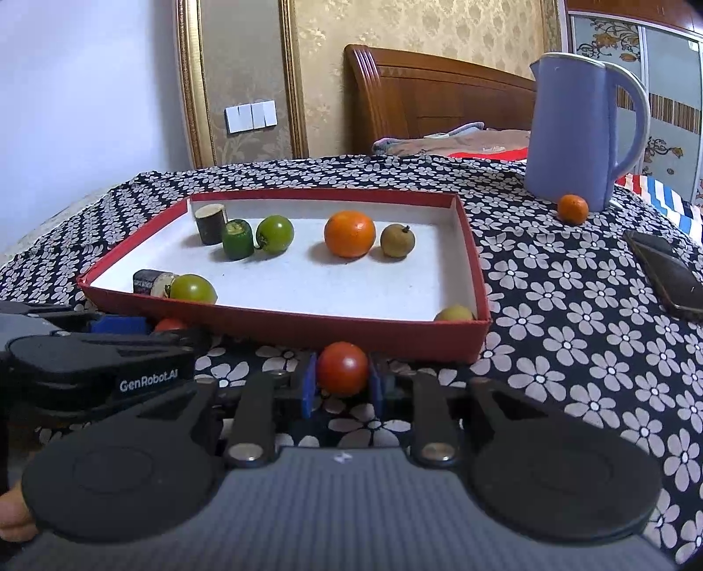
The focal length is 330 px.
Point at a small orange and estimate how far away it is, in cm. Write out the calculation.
Position in the image: (350, 230)
Endpoints: (324, 234), (375, 234)
Apparent size = 375 − 324 = 51 px
True size ≈ 4.2 cm
Distance = focal length × true size / apparent size = 330 × 4.2 / 51 = 27.2 cm
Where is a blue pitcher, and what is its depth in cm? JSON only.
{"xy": [572, 153], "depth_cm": 35.4}
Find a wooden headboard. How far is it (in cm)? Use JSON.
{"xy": [406, 95], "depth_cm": 120.5}
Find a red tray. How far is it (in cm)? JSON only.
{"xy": [308, 298], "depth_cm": 23.7}
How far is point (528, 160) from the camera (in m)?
0.436
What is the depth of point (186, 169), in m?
1.007
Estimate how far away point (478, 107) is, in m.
1.451
